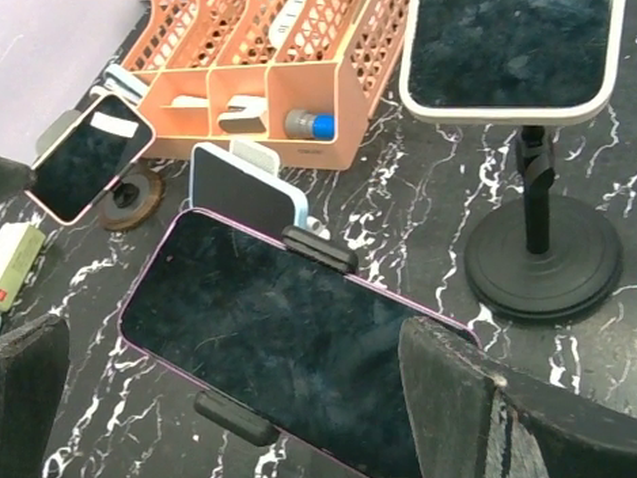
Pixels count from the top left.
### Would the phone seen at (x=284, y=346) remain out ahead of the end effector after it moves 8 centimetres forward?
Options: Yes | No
No

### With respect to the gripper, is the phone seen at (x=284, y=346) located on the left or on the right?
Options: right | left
right

